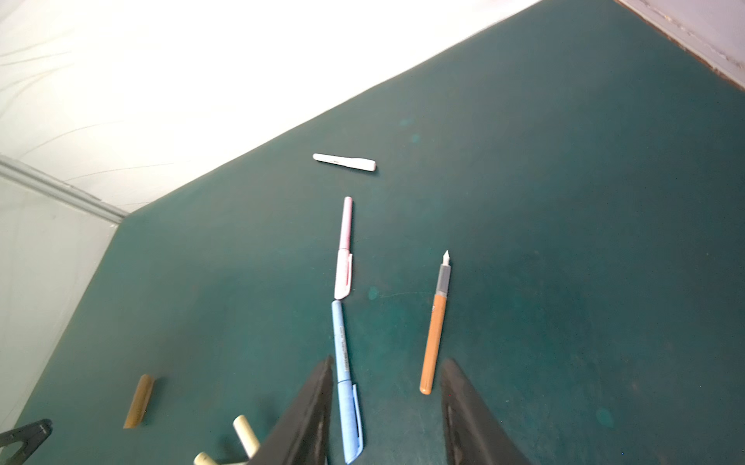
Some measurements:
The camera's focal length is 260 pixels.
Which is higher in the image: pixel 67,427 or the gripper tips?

In the image, the gripper tips appear higher than pixel 67,427.

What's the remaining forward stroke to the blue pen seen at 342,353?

I'd say 12.3 centimeters.

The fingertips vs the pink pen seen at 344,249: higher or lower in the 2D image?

The fingertips are lower in the 2D image.

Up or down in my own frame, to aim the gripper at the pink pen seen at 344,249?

In the gripper's own frame, pointing straight at the pink pen seen at 344,249 requires the gripper to move down.

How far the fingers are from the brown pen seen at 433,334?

Distance is 16.6 centimeters.

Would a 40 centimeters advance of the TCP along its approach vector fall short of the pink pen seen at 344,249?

No.

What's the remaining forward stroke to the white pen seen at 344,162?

Close to 34.4 centimeters.

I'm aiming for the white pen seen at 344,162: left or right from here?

Left.

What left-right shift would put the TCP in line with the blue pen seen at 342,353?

Roughly 4.2 centimeters to the left for the blue pen seen at 342,353.

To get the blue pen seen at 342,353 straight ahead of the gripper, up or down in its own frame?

To aim directly at the blue pen seen at 342,353, the end effector must shift, in its own frame, down.

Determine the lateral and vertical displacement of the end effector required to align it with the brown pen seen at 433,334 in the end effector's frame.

To center the brown pen seen at 433,334 on the tool axis, the gripper moves 4.7 centimeters to the right and 11.0 centimeters down.

